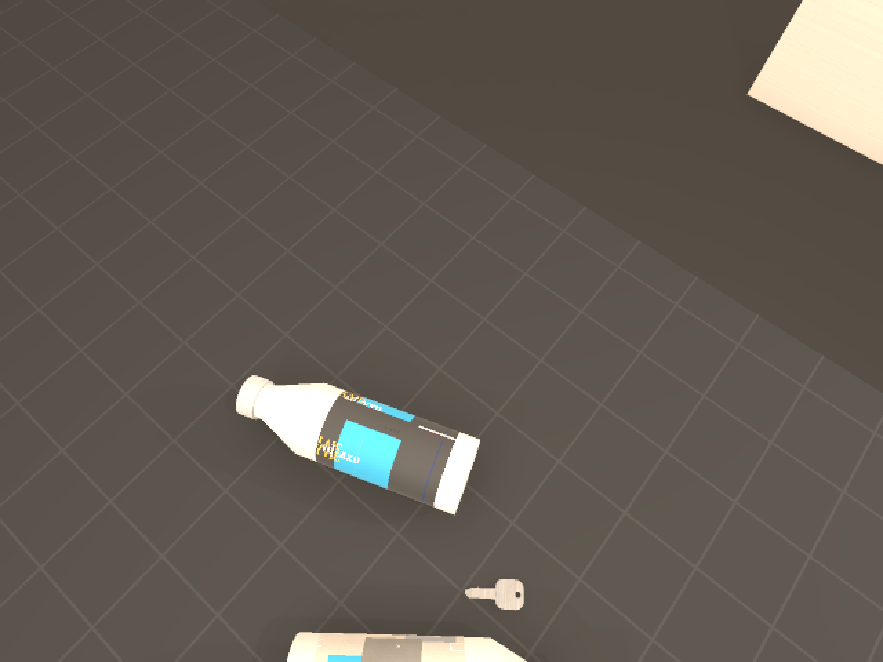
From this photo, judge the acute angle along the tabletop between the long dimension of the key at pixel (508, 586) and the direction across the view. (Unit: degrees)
3
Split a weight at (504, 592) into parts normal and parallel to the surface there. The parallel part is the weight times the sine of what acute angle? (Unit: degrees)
0
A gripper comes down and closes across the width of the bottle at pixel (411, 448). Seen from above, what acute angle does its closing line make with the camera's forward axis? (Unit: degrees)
20
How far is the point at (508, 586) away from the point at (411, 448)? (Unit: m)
0.117
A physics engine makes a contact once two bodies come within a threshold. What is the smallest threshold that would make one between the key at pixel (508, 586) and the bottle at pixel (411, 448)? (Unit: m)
0.050
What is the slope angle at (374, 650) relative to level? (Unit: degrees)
51
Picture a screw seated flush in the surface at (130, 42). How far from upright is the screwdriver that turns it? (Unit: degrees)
0
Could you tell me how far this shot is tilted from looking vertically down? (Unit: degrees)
26
